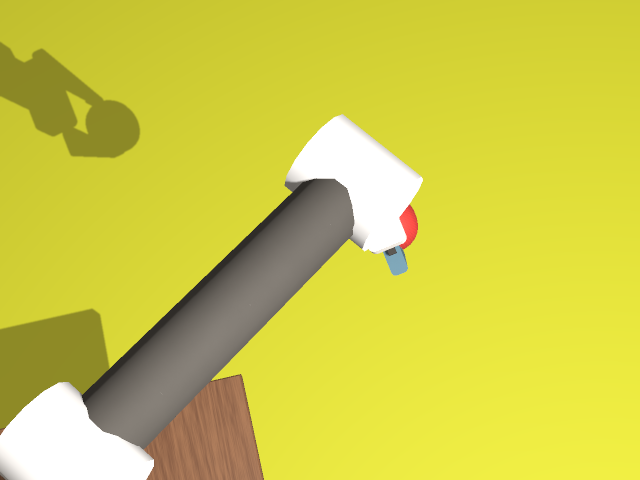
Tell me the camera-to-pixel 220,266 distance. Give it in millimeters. 838 mm
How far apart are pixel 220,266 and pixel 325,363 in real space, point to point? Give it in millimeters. 1553 mm
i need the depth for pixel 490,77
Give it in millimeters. 2553 mm
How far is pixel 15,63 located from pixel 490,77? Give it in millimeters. 1094 mm
